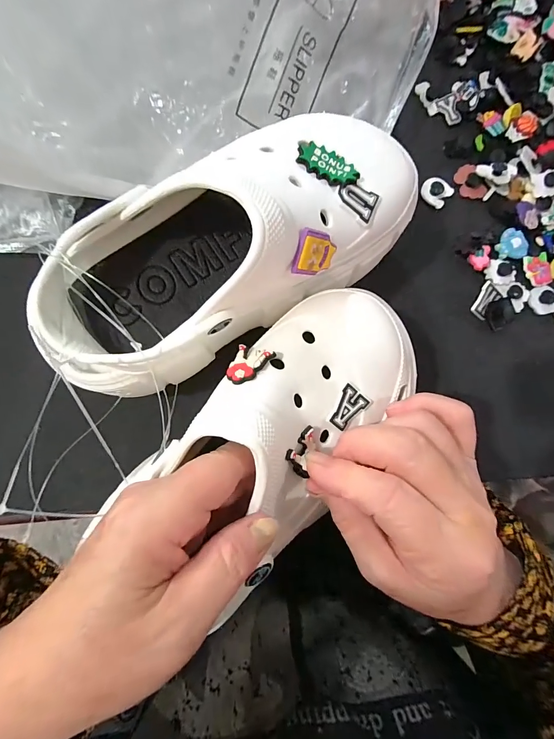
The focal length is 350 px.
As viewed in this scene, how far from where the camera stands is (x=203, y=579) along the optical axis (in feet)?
0.427

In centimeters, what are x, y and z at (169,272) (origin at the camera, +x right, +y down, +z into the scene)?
(-6.5, -5.8, 20.8)

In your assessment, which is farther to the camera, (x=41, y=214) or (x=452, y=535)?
(x=41, y=214)

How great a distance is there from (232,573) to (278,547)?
5.5 cm

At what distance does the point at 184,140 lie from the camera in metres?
0.254

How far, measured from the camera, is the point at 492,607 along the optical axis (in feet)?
0.631

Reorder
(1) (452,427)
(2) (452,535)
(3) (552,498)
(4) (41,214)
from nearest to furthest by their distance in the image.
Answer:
(2) (452,535) → (1) (452,427) → (4) (41,214) → (3) (552,498)

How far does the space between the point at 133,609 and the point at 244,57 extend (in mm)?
325

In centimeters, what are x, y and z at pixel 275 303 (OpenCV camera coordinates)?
(-0.1, -4.1, 21.5)

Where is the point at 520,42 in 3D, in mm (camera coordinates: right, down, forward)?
(212, -285, 301)

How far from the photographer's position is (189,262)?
0.211 meters

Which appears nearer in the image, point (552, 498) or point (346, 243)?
point (346, 243)

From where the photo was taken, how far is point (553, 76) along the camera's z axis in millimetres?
300

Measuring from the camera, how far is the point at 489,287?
0.889ft

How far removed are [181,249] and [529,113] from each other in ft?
1.059

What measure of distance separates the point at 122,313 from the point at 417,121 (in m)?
0.307

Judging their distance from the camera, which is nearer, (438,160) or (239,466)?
(239,466)

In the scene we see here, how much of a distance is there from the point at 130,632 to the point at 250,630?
0.498 ft

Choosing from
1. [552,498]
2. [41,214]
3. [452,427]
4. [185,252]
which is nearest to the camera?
[452,427]

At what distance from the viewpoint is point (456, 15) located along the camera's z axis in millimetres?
313

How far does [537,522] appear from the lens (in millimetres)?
1072

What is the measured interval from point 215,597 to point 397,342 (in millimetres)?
151

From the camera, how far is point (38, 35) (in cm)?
21.4
